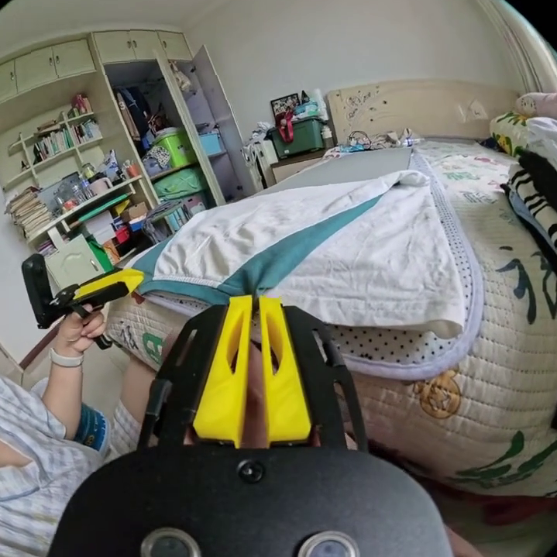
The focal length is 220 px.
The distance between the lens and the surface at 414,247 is 0.21 m.
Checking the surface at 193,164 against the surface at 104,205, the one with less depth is the surface at 104,205.
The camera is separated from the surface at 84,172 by 1.62 m.
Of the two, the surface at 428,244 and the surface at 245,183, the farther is the surface at 245,183.
